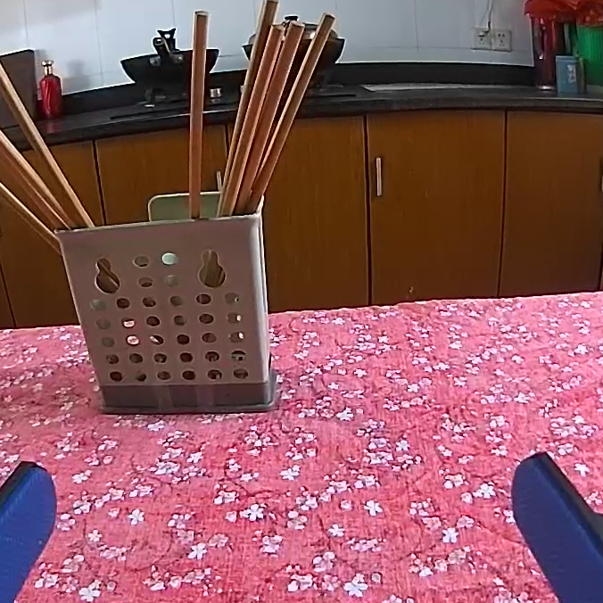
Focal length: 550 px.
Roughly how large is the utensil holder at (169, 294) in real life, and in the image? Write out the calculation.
Actual size ≈ 15.6 cm
Edge pixels: (156, 197), (175, 411)
Apparent size = √((175 - 156)² + (411 - 197)²) = 215 px
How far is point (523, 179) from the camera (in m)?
1.524
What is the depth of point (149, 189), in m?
1.522
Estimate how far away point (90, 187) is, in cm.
151.0
